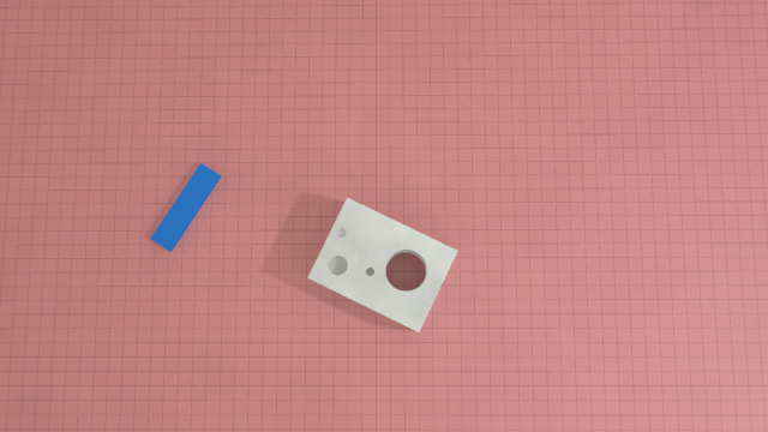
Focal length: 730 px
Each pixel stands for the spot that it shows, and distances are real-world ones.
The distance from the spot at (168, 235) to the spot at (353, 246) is 17.4 cm.
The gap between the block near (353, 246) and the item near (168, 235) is 11.9 cm.
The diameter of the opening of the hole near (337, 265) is 1.7 cm.
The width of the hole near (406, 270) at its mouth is 3.6 cm.
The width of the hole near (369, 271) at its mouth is 0.8 cm.
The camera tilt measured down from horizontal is 83 deg.
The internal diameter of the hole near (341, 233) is 0.9 cm.
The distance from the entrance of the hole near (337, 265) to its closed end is 0.7 cm.
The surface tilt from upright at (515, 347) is 90 deg.
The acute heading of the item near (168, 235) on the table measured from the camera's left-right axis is 58 deg.
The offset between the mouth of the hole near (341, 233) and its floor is 0.4 cm.
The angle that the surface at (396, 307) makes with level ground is 0 deg.
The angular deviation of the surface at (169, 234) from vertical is 90 deg.
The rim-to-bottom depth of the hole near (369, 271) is 0.6 cm.
